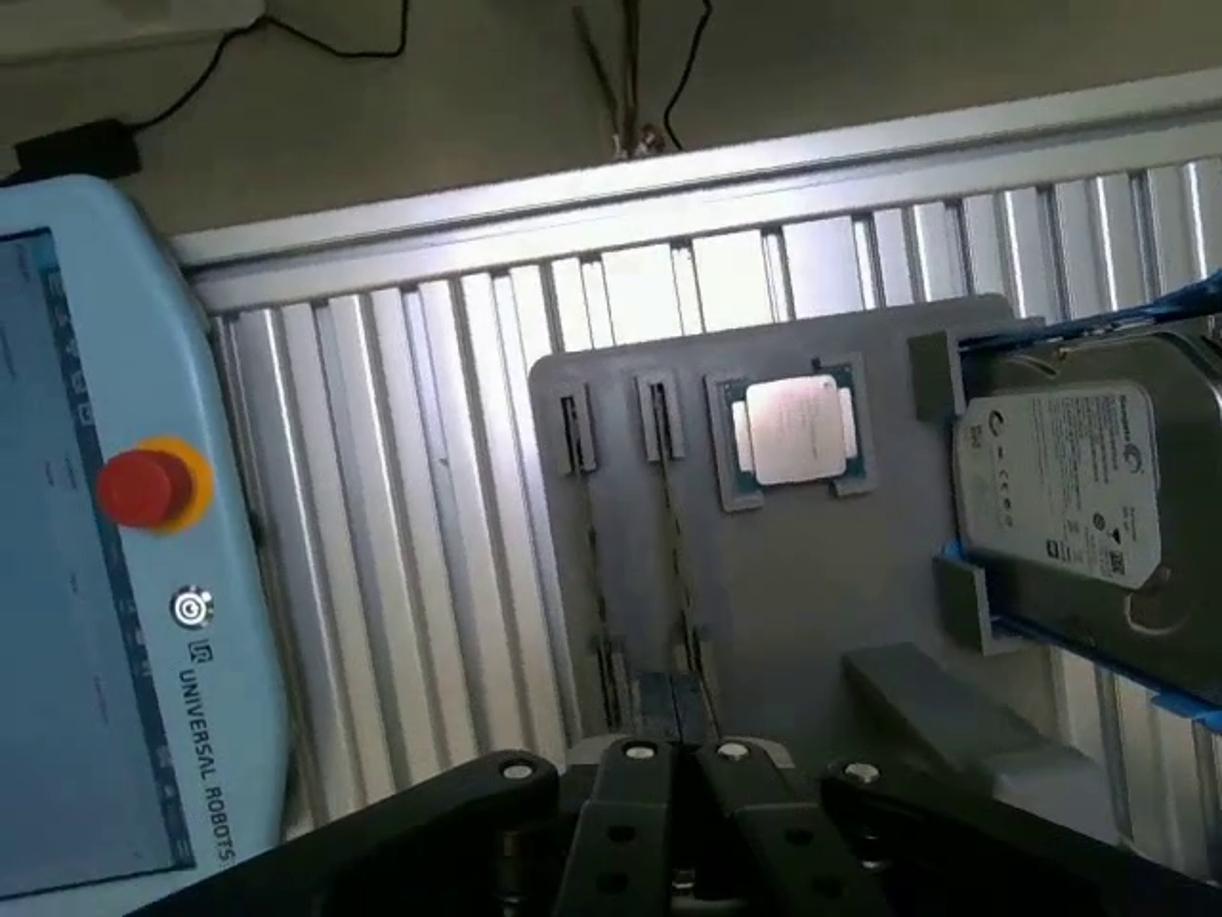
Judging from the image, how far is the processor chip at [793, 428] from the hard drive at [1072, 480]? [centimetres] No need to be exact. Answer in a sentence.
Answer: The distance of the processor chip at [793, 428] from the hard drive at [1072, 480] is about 10 centimetres.
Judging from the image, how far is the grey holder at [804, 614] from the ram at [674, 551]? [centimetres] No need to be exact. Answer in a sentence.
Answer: The distance of the grey holder at [804, 614] from the ram at [674, 551] is about 6 centimetres.
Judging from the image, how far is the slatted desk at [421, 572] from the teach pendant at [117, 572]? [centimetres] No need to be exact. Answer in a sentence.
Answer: The distance of the slatted desk at [421, 572] from the teach pendant at [117, 572] is about 12 centimetres.
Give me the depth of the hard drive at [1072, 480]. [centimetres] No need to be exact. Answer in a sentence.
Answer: The hard drive at [1072, 480] lies at roughly 23 centimetres from the camera.
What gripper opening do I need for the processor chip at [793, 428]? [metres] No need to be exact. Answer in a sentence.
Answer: The width across the processor chip at [793, 428] works out to 0.05 metres.
